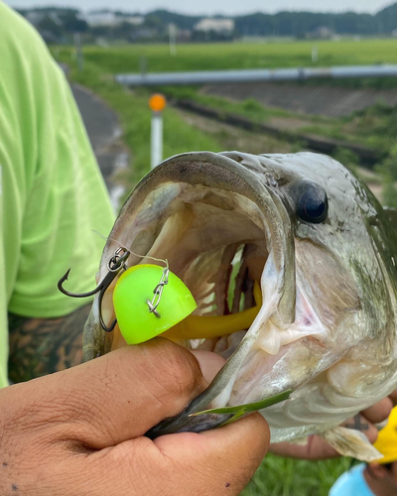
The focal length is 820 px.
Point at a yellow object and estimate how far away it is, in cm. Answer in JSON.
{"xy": [215, 322], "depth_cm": 33.7}
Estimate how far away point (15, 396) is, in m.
0.308
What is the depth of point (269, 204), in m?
0.302
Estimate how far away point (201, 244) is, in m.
0.370
